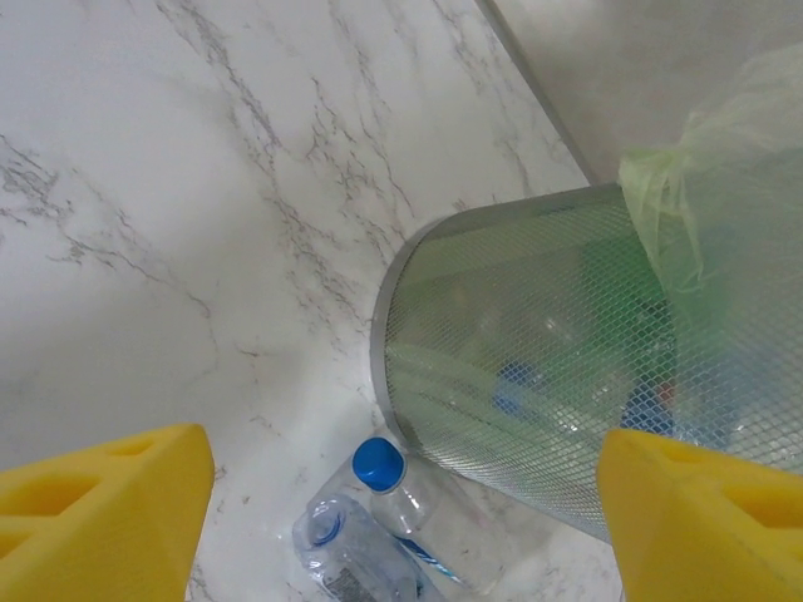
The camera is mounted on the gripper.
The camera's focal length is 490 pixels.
1. How far must the arm move sideways so the gripper is aligned with the blue cap?
0.7 inches left
2. Before approaching the bottle located at (419, 502), how far must I move horizontally and vertically to be lined up?
0.4 inches right, then 8.1 inches down
3. What vertical jog, in the tool frame, puts the fingertips in line with the blue cap?
6.8 inches down
